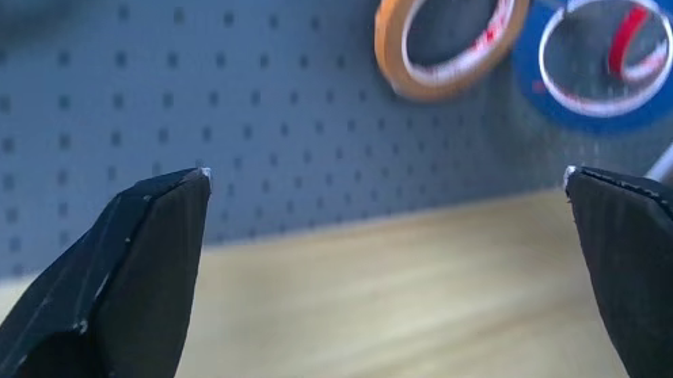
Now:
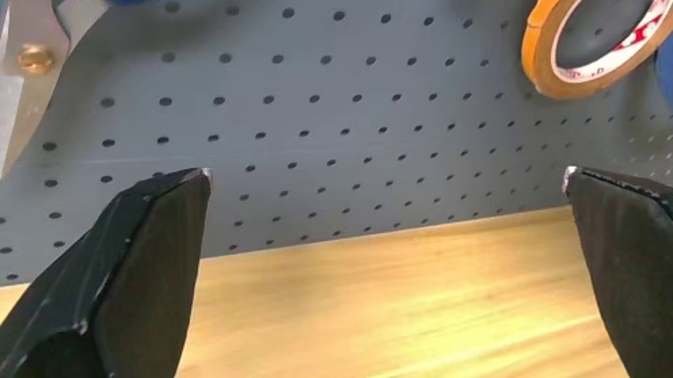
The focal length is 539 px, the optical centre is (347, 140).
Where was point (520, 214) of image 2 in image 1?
[411, 217]
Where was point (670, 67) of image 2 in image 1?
[525, 67]
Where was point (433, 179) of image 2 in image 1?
[312, 182]
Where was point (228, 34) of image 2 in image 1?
[64, 32]
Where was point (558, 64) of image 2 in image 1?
[413, 65]
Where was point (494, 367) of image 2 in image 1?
[373, 363]
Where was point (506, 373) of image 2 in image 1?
[385, 368]
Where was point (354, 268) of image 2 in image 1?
[236, 274]
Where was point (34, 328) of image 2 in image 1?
on the gripper
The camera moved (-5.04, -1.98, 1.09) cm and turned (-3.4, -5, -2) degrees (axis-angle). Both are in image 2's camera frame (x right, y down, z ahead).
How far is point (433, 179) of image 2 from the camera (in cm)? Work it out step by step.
In image 1: (312, 182)
Lens distortion: small
Corrected for the turn = (312, 182) rotated by (3.4, 5, 2) degrees = (358, 149)
Parallax in x = 358 - 433 = -75 px
Pixels from centre = 358 - 347 = 11 px
Depth = (focal length * move right - pixels from centre * move ahead) / parallax = (539 * (-5.04) - 11 * 1.09) / (-75) = (-2716.56 - 11.99) / (-75) = -2728.55 / (-75) = 36.4 cm
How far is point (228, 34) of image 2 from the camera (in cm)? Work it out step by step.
In image 1: (64, 32)
Lens distortion: small
Corrected for the turn = (64, 32) rotated by (3.4, 5, 2) degrees = (122, -5)
Parallax in x = 122 - 228 = -106 px
Pixels from centre = 122 - 347 = -225 px
Depth = (focal length * move right - pixels from centre * move ahead) / parallax = (539 * (-5.04) - (-225) * 1.09) / (-106) = (-2716.56 - (-245.25)) / (-106) = -2471.31 / (-106) = 23.3 cm
